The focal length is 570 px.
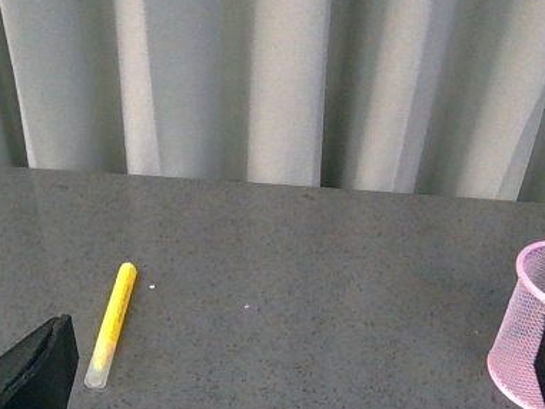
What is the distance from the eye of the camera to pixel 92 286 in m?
0.494

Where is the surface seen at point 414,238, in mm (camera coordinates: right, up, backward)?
(147, -35, -601)

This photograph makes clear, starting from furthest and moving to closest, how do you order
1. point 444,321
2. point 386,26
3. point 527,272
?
point 386,26
point 444,321
point 527,272

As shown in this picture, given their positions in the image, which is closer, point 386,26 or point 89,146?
point 386,26

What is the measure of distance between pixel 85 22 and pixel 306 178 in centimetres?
30.3

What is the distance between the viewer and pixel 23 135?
0.670m

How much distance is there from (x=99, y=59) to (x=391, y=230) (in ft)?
1.246

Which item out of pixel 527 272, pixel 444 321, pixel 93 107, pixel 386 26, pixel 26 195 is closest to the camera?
pixel 527 272

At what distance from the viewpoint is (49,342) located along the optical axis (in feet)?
0.286

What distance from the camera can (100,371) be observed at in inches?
15.92

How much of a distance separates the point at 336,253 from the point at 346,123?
17.8cm

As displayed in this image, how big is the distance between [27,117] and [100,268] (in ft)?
0.764

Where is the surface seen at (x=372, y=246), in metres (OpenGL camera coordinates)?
(0.101, -0.043, -0.581)

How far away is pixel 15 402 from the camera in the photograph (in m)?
0.076

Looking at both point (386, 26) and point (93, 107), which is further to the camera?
point (93, 107)

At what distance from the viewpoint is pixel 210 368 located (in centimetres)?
42.0

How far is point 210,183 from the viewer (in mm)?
683

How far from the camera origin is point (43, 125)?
2.144 feet

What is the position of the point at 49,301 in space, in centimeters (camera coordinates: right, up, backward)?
(-19.0, -8.2, -47.6)

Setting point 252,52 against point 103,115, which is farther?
point 103,115

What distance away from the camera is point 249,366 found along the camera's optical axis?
42.4 centimetres

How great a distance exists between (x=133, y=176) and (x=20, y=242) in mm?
174

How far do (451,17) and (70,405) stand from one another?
50.4 centimetres
